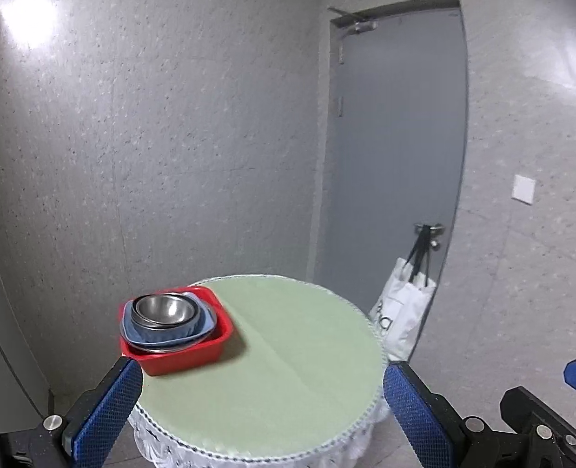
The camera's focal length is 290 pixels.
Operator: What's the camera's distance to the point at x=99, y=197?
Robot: Seen from the camera, the point at x=99, y=197 lies at a depth of 97.0 cm.
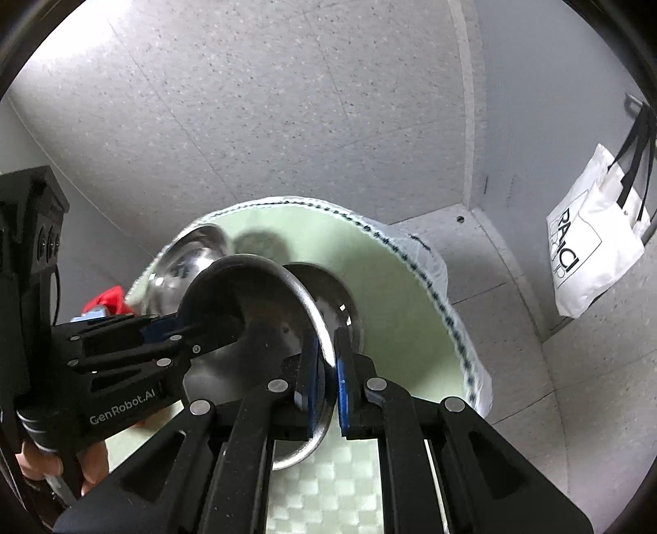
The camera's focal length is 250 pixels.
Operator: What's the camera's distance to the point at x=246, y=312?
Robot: Seen from the camera, the point at x=246, y=312 lies at a depth of 15.6 cm.
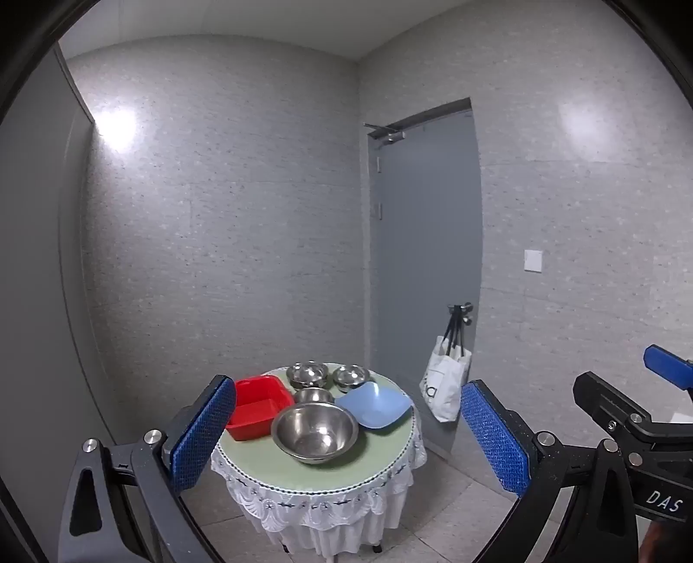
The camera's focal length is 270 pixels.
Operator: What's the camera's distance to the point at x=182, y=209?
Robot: Seen from the camera, the point at x=182, y=209 lies at a depth of 110.0 cm.
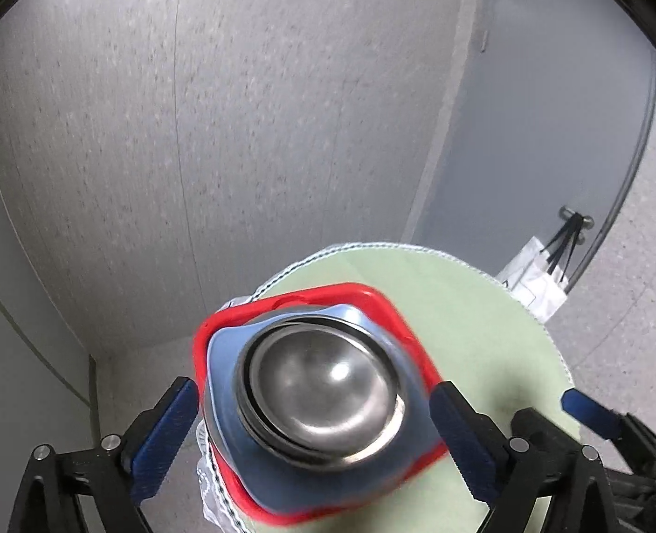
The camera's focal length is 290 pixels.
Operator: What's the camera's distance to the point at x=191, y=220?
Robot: Seen from the camera, the point at x=191, y=220 lies at a depth of 82.3 cm.
